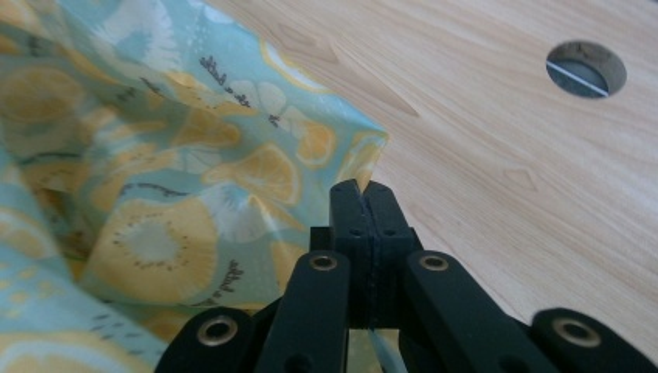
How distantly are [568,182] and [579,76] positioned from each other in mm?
84

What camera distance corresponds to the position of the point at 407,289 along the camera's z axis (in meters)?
0.069

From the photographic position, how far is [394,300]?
8.1 cm

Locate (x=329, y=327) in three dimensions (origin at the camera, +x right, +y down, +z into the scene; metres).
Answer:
(0.000, 0.022, 0.053)

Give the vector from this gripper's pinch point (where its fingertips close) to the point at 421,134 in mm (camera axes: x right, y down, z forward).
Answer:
(51, -40, 103)

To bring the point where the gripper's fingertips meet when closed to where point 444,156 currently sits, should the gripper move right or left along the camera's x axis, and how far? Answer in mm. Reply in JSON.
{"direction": "right", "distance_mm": 63}

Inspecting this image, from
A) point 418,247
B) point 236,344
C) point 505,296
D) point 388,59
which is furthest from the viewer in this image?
point 388,59

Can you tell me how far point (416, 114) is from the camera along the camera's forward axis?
222 mm

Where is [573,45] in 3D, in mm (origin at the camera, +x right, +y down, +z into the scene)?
(173, -99, 236)

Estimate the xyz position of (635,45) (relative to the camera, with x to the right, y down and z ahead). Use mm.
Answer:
(210, -96, 230)

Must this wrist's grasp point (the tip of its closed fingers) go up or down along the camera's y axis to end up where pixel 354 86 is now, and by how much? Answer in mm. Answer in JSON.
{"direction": "up", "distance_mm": 76}

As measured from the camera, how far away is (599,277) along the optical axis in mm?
176

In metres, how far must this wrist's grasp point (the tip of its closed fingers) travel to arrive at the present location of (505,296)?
0.117

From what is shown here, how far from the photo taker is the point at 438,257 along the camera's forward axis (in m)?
0.072

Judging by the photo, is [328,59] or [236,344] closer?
[236,344]

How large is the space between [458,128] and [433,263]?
0.542ft

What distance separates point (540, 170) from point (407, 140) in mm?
81

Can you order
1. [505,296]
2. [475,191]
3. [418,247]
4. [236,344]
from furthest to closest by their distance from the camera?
[475,191]
[505,296]
[418,247]
[236,344]

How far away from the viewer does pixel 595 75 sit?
22.8 cm

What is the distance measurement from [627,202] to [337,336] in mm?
219

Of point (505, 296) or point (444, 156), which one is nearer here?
point (505, 296)

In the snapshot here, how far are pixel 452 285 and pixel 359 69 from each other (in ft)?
0.668

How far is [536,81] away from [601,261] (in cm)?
12.0

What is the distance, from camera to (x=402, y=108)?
0.224 meters

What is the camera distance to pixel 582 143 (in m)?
0.205

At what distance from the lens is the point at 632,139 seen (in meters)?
0.204
